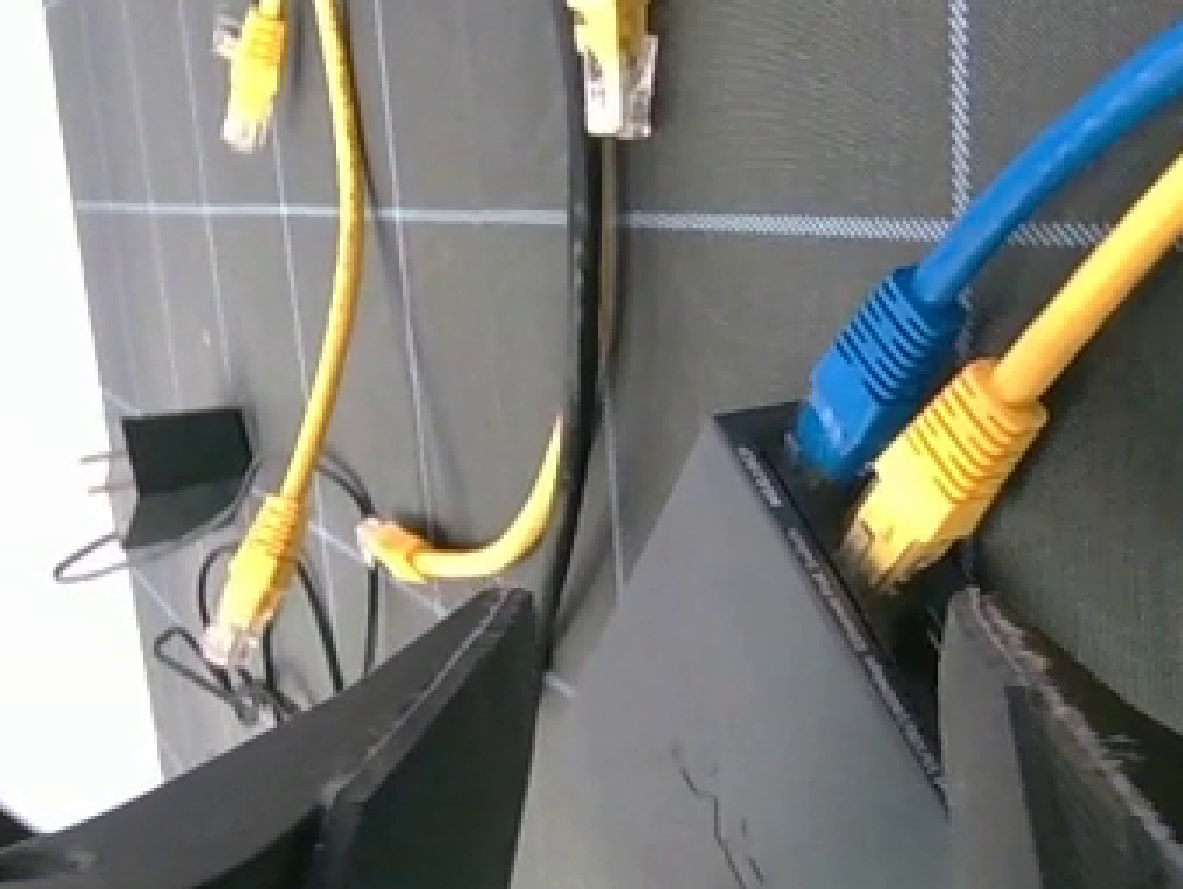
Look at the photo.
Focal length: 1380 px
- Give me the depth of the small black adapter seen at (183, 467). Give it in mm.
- ~513 mm
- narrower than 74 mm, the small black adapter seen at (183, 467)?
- yes
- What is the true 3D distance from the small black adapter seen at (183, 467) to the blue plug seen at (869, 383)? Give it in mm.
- ~406 mm
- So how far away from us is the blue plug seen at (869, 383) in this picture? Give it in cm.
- ~18 cm
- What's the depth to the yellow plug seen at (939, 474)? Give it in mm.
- ~172 mm
